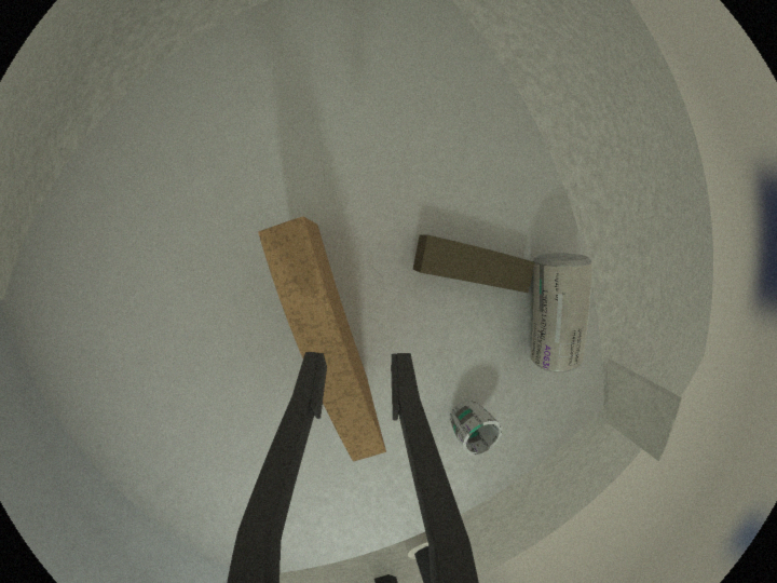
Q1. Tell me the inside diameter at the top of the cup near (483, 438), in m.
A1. About 0.04 meters

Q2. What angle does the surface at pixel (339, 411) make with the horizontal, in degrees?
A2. About 0°

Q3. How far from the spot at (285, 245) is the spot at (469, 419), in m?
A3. About 0.25 meters

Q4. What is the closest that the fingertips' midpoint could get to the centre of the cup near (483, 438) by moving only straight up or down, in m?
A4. About 0.20 meters

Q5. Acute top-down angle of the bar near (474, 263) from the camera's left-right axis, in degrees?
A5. About 11°

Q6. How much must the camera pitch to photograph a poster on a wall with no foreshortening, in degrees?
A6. About 74°

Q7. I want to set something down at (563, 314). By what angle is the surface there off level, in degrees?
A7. About 41°

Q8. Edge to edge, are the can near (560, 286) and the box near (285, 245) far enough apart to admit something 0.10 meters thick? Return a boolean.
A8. True

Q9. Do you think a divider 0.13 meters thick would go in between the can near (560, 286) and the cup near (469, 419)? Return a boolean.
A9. False

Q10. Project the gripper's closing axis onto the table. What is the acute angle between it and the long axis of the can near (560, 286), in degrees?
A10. About 83°

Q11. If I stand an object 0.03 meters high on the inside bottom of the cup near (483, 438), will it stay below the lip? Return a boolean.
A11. True

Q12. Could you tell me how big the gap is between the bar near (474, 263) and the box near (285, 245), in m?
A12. About 0.07 meters

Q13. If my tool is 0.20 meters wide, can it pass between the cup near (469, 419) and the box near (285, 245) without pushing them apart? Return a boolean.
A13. False

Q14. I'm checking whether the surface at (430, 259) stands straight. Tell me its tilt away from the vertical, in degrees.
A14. About 89°

